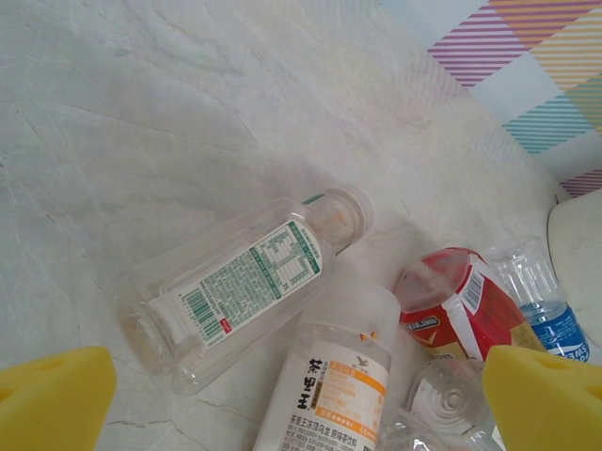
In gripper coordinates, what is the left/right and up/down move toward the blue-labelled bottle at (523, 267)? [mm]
Right: 204 millimetres, down: 104 millimetres

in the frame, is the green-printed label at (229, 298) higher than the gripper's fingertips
Yes

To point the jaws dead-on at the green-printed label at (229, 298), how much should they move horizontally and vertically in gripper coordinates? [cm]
Left: 2.8 centimetres, down: 2.2 centimetres

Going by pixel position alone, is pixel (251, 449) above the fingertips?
No

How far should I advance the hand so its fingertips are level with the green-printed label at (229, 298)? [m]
0.057 metres

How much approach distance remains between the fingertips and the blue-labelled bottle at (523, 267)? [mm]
210 millimetres

